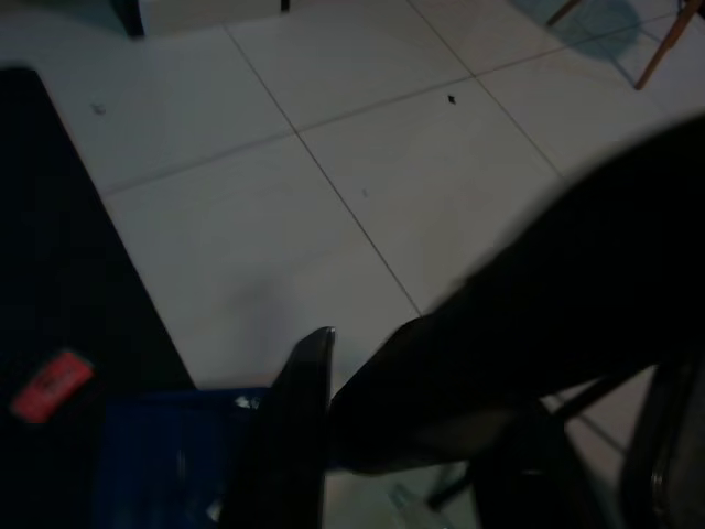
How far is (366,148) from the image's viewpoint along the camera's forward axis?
3.275 feet

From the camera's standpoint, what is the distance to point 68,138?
34.21 inches

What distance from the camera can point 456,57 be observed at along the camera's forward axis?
3.930 ft

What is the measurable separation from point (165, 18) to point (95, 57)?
0.175 metres

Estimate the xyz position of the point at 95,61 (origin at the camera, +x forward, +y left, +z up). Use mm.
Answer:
(956, 545, 437)

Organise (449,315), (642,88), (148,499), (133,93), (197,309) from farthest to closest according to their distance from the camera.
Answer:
(642,88), (133,93), (197,309), (148,499), (449,315)

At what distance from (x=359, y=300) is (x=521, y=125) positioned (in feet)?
2.155

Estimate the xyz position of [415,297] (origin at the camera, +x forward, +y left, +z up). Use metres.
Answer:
(0.867, -0.127, -0.063)

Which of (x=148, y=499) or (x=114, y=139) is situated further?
(x=114, y=139)

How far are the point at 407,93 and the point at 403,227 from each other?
0.390 metres

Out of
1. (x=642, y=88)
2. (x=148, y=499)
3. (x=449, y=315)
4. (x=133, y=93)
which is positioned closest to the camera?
(x=449, y=315)

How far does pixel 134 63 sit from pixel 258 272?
0.564 metres

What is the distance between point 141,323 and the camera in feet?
2.501

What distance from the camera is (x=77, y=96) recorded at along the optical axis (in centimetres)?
91.1

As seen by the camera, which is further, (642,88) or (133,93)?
(642,88)

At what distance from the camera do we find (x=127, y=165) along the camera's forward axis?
34.30 inches

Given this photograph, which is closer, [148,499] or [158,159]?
[148,499]

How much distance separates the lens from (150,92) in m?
0.952

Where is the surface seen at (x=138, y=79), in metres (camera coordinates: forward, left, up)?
(0.958, 0.454, 0.398)

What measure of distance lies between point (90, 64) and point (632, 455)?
115.8 cm

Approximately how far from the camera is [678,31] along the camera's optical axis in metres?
1.198

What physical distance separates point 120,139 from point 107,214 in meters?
0.170

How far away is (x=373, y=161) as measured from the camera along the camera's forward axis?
988 mm
